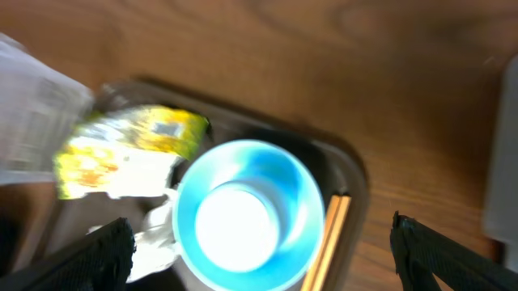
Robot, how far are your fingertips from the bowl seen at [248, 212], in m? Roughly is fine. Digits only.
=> 0.07
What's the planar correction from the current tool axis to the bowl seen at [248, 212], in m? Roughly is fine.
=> left: 0.01, down: 0.04
